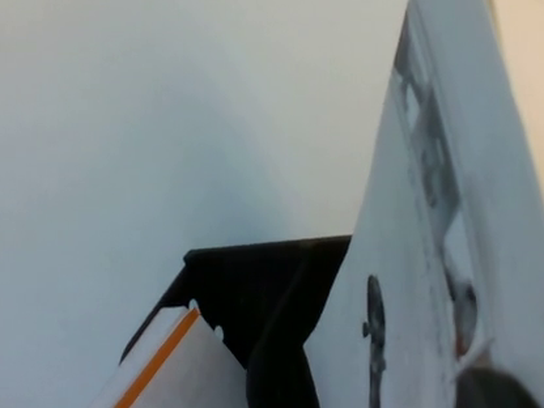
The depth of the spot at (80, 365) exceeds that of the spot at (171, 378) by 16 cm.
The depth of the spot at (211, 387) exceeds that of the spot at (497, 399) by 31 cm.
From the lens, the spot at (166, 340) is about 40 cm away.
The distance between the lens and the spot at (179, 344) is 40 cm.
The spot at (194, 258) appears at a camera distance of 43 cm.
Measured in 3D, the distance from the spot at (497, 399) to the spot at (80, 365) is 49 cm.
